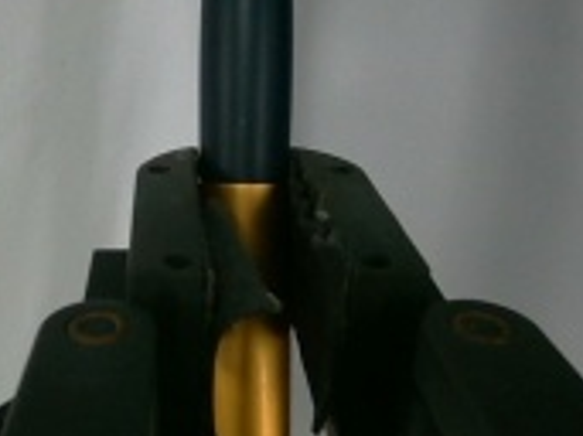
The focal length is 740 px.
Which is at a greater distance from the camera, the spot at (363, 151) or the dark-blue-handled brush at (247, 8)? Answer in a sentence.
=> Between the spot at (363, 151) and the dark-blue-handled brush at (247, 8), the one lying at greater depth is the spot at (363, 151).
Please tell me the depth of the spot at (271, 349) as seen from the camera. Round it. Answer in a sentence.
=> The distance between the lens and the spot at (271, 349) is 9 centimeters.
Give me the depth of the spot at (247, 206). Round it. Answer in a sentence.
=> The spot at (247, 206) has a depth from the camera of 9 centimeters.
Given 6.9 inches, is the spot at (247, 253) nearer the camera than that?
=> Yes.
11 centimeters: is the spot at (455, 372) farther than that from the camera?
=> No.
